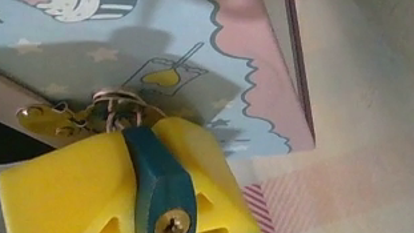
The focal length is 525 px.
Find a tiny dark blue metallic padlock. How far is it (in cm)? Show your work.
Location: (159, 195)
Endpoints: (136, 202), (195, 195)
Size in pixels = sqrt((195 - 136)^2 + (202 - 195)^2) = 59 px
True size: about 1.2 cm
Distance from the camera = focal length * true size / size in pixels = 525 * 1.2 / 59 = 10.7 cm
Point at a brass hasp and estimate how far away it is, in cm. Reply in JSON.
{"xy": [69, 117], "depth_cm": 12.9}
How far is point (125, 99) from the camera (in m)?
0.124
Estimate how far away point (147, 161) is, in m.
0.107
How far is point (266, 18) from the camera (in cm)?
10.8
